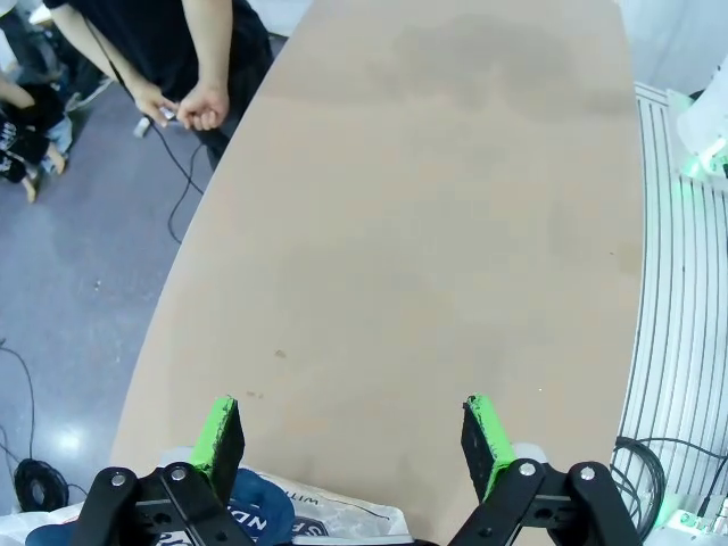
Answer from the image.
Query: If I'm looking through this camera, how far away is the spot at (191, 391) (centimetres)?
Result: 48 centimetres
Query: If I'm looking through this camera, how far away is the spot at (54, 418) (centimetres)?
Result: 144 centimetres
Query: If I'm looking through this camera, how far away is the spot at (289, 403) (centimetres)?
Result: 46 centimetres
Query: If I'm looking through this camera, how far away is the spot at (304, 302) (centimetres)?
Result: 49 centimetres
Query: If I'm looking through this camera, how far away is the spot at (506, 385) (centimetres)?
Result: 44 centimetres
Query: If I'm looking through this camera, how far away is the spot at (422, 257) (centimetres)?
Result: 49 centimetres
